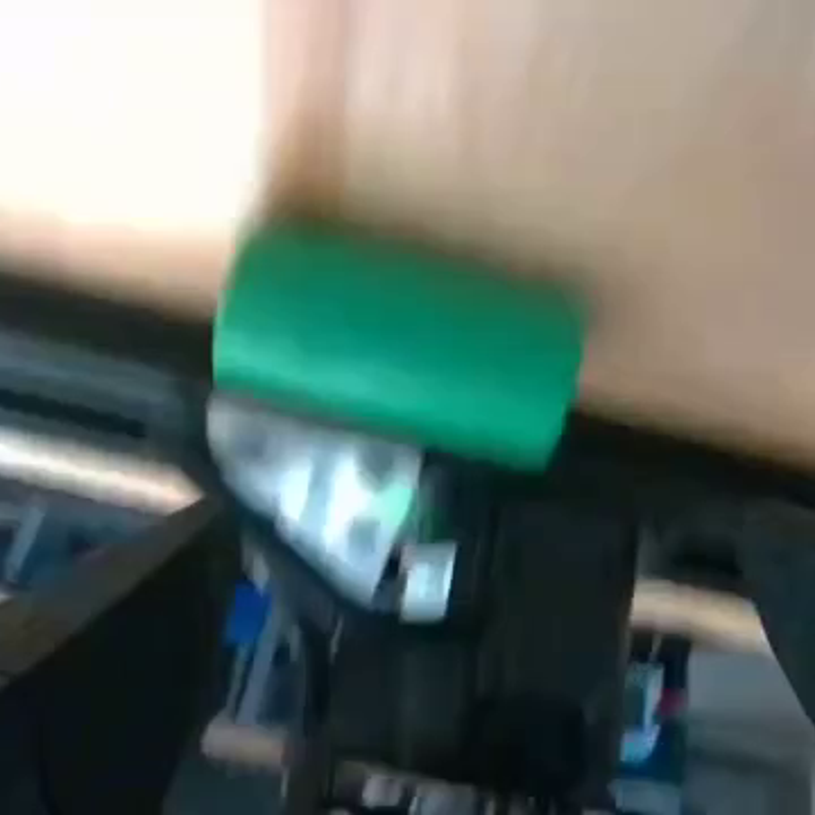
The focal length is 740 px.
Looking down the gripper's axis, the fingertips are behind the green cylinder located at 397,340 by 2.5 cm.
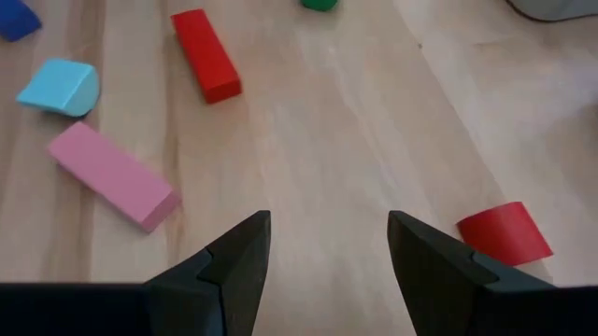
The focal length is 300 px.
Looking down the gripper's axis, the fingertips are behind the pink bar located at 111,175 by 4.9 cm.
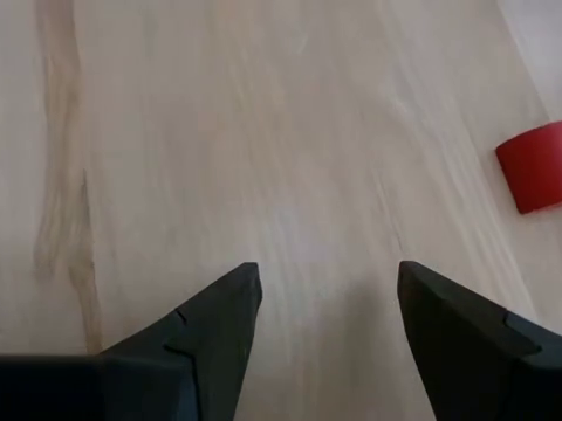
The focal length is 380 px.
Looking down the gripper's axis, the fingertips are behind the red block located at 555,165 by 4.0 cm.
